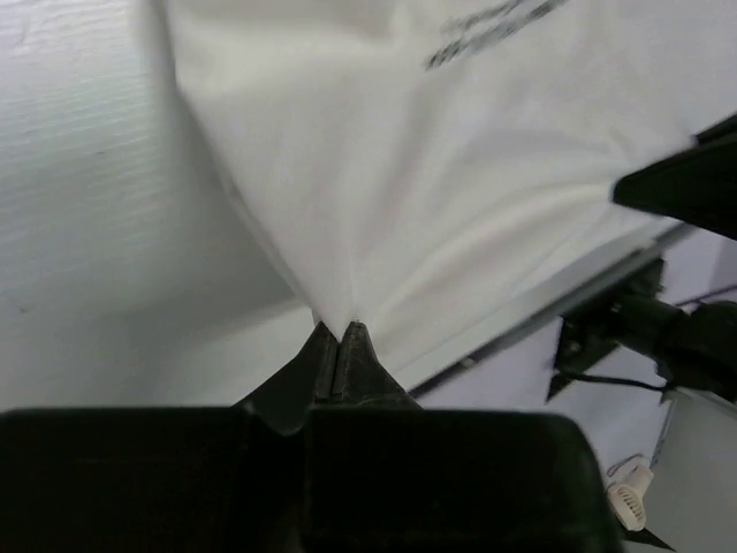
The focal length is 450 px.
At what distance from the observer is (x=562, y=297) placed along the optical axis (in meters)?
0.449

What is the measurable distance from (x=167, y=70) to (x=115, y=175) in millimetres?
49

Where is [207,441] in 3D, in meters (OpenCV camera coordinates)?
(-0.011, 0.012, 0.034)

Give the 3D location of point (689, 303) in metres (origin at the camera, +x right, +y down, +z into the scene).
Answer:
(0.493, 0.034, 0.669)

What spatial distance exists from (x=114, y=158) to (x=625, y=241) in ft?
1.597

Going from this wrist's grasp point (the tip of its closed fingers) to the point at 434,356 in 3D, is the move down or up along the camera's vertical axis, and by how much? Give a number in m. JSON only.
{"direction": "down", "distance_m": 0.044}

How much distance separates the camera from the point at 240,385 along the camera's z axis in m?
0.264

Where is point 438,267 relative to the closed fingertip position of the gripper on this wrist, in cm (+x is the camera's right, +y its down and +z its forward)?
(4.1, -2.3, 5.5)

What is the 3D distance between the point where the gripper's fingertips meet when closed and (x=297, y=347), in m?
0.136

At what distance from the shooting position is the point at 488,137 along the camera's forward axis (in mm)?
229

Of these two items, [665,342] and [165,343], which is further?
[665,342]

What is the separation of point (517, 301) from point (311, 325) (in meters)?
0.211

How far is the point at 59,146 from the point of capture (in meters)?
0.176

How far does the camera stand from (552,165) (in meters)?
0.235

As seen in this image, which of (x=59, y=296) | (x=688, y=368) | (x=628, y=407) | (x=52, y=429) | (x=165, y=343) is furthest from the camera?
(x=628, y=407)

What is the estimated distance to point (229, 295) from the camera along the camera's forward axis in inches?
9.46

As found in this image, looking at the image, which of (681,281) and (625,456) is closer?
(681,281)

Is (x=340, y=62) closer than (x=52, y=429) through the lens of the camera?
No

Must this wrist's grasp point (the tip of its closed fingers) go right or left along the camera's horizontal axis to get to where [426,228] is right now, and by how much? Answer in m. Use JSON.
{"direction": "right", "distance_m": 0.037}

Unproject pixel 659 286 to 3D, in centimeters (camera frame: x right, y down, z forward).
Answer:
(37.2, 0.7, 55.6)

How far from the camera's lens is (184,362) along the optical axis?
239 millimetres

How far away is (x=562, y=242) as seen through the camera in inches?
8.95

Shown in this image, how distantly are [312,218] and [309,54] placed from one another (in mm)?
70

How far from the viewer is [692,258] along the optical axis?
0.612 meters

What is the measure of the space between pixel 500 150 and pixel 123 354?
0.214 metres

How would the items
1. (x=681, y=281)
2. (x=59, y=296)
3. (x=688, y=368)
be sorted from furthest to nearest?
(x=681, y=281), (x=688, y=368), (x=59, y=296)

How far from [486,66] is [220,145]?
142 mm
